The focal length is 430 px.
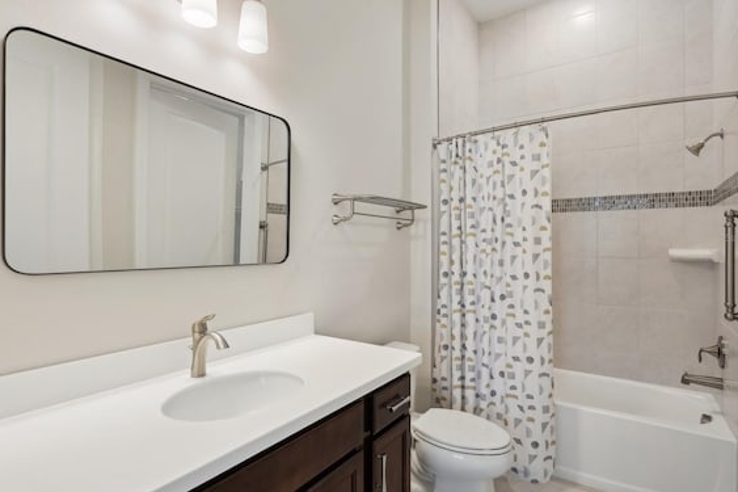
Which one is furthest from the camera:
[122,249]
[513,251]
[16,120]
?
[513,251]

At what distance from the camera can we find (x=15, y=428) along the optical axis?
0.91 meters

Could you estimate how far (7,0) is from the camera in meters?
0.97

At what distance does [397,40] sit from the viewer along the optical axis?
2511mm

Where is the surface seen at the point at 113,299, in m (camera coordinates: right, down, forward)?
(-0.72, 0.15, 1.18)

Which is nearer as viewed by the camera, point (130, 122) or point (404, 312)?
point (130, 122)

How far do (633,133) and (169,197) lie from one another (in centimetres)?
271

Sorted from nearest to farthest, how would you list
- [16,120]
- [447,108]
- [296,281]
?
[16,120] < [296,281] < [447,108]

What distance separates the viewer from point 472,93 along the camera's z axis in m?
3.19

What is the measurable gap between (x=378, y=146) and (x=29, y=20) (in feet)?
5.28

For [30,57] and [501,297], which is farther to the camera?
[501,297]

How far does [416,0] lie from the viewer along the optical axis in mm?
2610

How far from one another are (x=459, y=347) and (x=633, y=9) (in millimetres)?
2391

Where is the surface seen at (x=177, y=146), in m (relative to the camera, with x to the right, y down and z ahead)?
(-0.62, -0.32, 1.35)

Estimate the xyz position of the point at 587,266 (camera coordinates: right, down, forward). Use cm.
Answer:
(142, 13, 284)

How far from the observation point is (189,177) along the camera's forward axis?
1381mm

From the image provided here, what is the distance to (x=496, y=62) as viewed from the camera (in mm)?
3245

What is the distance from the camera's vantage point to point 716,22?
2.35 m

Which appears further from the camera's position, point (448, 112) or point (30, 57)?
point (448, 112)

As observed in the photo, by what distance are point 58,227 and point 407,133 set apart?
1.98 m

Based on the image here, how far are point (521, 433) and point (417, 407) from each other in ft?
1.93

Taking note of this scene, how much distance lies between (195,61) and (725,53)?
95.4 inches

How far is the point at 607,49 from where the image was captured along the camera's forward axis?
2823 mm
